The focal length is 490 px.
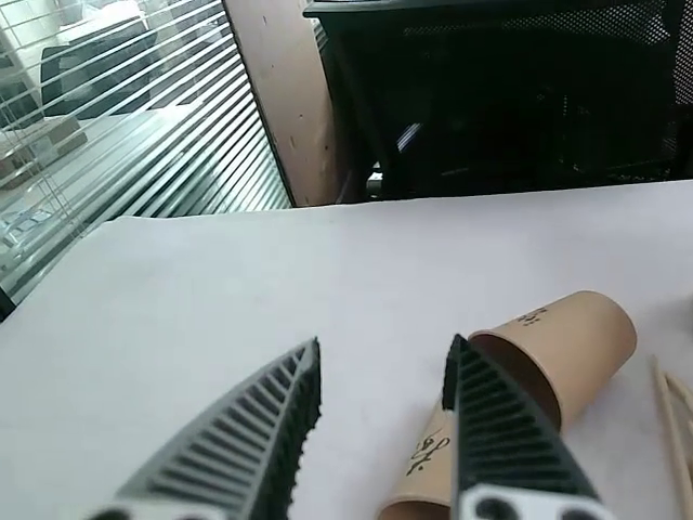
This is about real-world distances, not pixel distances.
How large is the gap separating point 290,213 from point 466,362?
0.462 m

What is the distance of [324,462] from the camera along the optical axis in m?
0.309

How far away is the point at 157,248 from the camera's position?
1.852 feet

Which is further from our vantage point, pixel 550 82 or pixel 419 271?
pixel 550 82

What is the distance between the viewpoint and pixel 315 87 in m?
1.380

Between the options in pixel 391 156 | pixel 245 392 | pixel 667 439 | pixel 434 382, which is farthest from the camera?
pixel 391 156

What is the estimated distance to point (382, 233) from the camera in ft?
1.633

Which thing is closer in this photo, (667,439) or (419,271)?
(667,439)

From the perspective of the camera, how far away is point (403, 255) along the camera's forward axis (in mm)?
463

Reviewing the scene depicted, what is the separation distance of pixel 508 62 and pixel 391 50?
0.537 feet

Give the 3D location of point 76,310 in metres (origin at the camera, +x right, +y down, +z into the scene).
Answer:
(-0.277, 0.051, 0.500)

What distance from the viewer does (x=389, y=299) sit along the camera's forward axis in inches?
16.43

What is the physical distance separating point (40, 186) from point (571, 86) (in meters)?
0.695

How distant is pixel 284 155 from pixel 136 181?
491mm

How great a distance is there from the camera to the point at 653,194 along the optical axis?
46.2cm

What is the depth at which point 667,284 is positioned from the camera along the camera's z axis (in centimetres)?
36.9

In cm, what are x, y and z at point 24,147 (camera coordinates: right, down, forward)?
(-37.8, -13.2, 57.3)

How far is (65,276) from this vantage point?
0.557m

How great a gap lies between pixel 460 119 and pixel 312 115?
0.682 m

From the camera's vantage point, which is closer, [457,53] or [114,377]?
[114,377]

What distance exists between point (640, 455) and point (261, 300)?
31.0cm

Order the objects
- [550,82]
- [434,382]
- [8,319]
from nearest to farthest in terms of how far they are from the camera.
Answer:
1. [434,382]
2. [8,319]
3. [550,82]

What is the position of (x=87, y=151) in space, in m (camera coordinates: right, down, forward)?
(-0.349, -0.146, 0.658)
